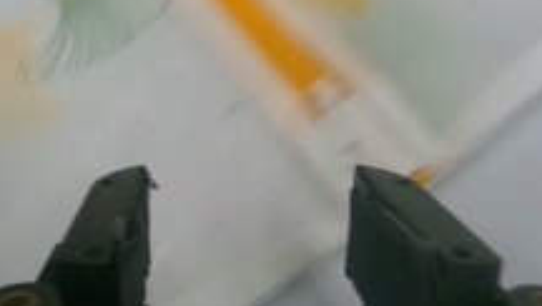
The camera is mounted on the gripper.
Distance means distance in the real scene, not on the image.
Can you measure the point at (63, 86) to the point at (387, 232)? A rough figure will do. 130 millimetres
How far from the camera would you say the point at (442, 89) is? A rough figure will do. 168 millimetres
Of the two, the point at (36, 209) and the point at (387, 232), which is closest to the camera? The point at (387, 232)
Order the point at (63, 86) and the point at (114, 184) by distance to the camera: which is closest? The point at (114, 184)
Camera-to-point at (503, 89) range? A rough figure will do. 166 millimetres
